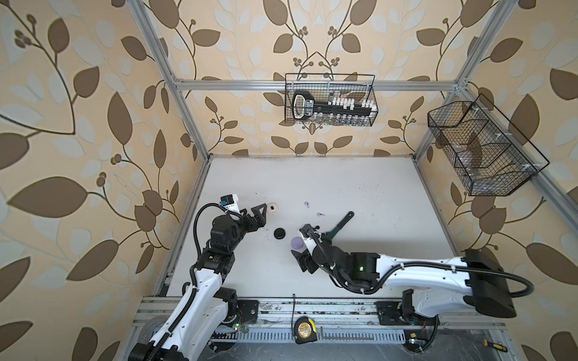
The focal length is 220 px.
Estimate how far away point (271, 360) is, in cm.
67.5
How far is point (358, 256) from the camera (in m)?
0.58
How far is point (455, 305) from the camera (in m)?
0.52
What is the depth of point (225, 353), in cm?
68.4
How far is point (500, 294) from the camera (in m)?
0.41
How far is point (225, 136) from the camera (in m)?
1.16
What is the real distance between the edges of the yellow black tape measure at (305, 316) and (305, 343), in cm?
7.4
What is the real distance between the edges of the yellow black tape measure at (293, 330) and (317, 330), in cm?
7.4
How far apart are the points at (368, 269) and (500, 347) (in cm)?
55.9
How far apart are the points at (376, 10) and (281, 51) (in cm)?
35.3
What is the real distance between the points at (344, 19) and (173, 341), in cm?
101.0
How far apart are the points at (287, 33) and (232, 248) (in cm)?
76.1
